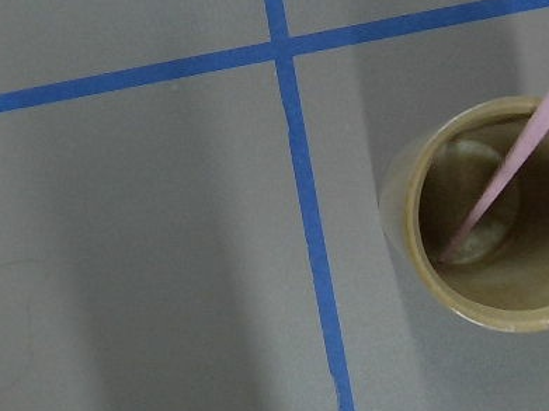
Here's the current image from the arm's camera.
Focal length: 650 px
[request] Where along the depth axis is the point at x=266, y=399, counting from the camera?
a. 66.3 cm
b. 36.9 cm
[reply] b.
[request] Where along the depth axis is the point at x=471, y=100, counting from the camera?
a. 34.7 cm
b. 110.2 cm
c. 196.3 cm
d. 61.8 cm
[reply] a.
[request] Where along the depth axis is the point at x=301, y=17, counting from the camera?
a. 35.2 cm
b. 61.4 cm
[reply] a.
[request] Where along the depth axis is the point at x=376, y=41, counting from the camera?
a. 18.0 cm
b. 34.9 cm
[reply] b.
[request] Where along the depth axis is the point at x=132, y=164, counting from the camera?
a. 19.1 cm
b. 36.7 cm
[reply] b.
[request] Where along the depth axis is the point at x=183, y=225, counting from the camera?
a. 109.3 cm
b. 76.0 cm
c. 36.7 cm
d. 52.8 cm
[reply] c.
